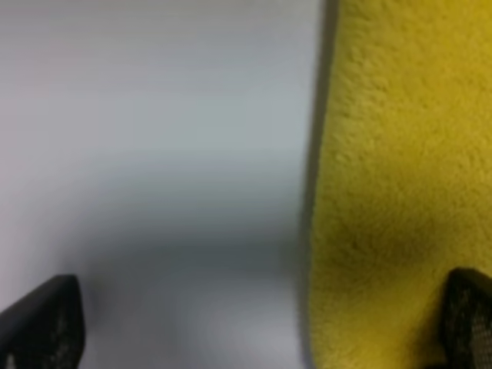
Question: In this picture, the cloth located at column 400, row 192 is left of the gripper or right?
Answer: Right.

